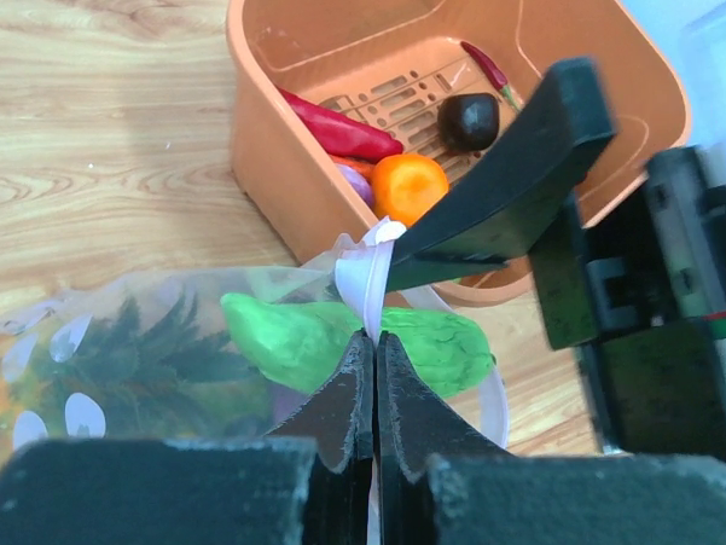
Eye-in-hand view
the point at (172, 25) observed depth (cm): 50.5
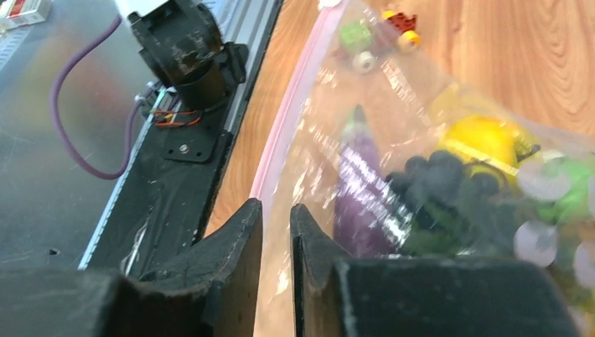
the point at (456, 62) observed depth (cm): 45.4
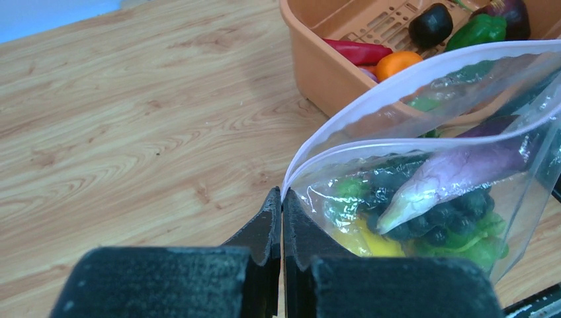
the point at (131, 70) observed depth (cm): 49.9
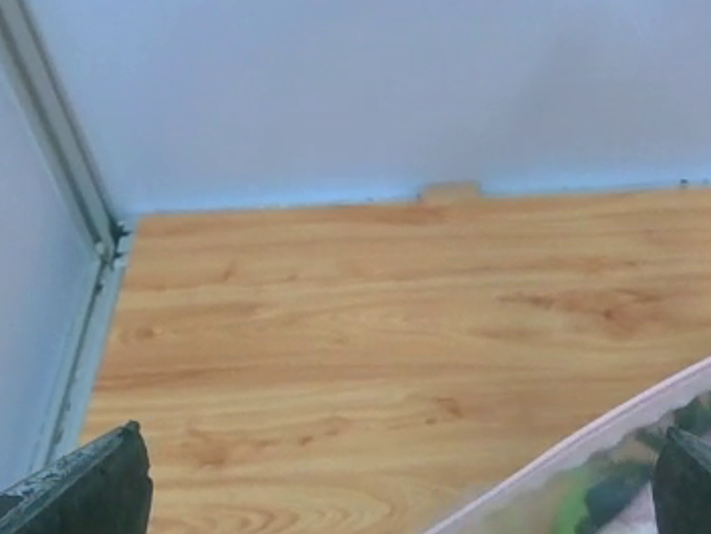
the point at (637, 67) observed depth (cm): 75.4
